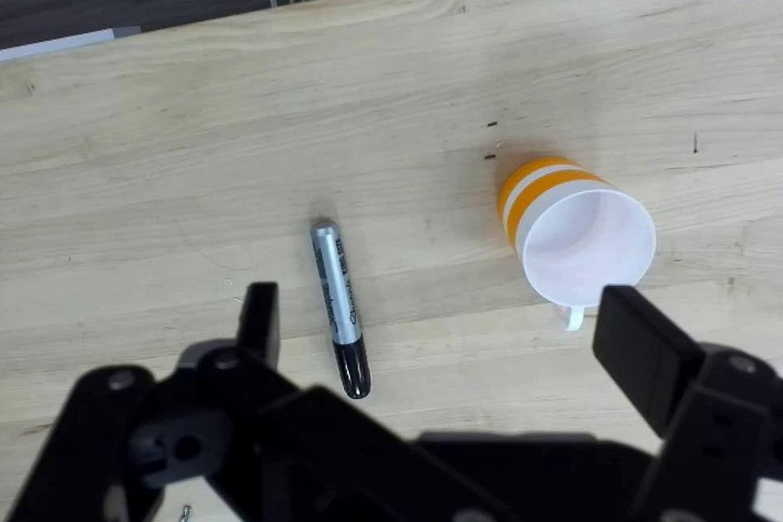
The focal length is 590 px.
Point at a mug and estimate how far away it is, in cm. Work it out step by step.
Position in the image: (577, 224)
Opposite edges: (523, 267), (620, 192)
Apparent size = √((620 - 523)² + (267 - 192)²) = 123 px
Actual size ≈ 6.8 cm
Depth = focal length × actual size / apparent size = 590 × 6.8 / 123 = 32.6 cm
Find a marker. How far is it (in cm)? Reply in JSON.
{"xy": [348, 342], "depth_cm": 43.0}
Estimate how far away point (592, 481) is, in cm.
8.7
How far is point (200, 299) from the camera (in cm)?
44.8
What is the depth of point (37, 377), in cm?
48.0
